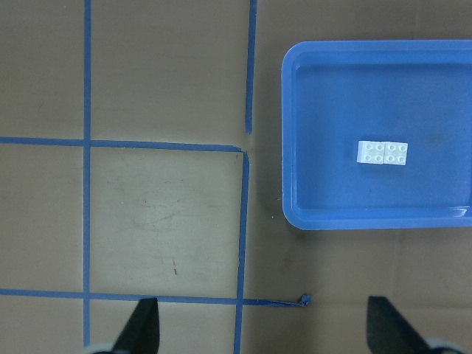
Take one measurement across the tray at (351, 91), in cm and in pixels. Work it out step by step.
Real size ≈ 26.5 cm
Opposite edges: (376, 40), (378, 227)
Size in pixels = √((378 − 376)² + (227 − 40)²) = 187 px
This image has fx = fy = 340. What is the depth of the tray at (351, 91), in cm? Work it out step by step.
Distance = focal length × real size ÷ size in pixels = 340 × 26.5 ÷ 187 = 48.2 cm
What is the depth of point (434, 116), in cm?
51.2
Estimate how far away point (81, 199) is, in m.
0.525
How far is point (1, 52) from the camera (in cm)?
50.4
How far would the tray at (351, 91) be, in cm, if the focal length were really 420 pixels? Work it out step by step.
Distance = focal length × real size ÷ size in pixels = 420 × 26.5 ÷ 187 = 59.5 cm
